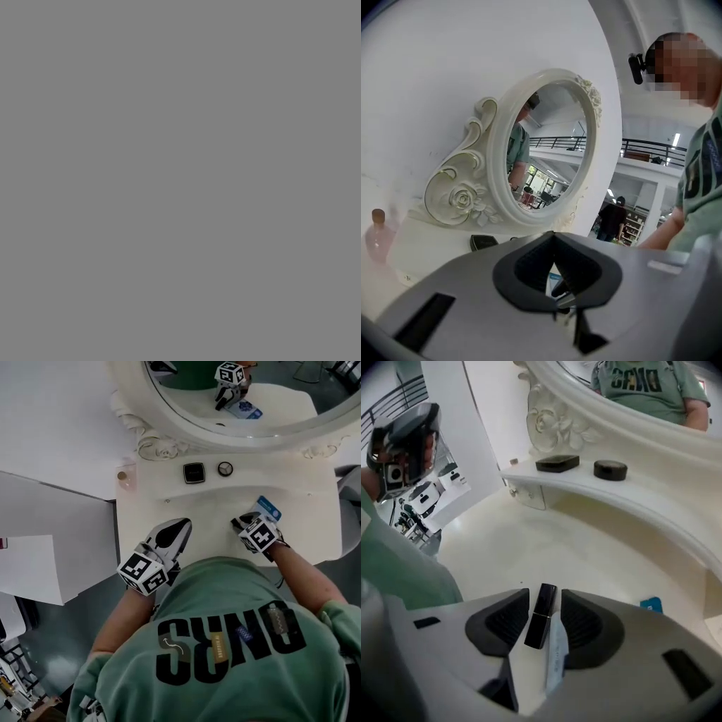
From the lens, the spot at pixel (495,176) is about 25.5 centimeters away.
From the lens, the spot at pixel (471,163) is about 21.8 centimeters away.
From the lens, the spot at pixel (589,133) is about 55.0 centimeters away.
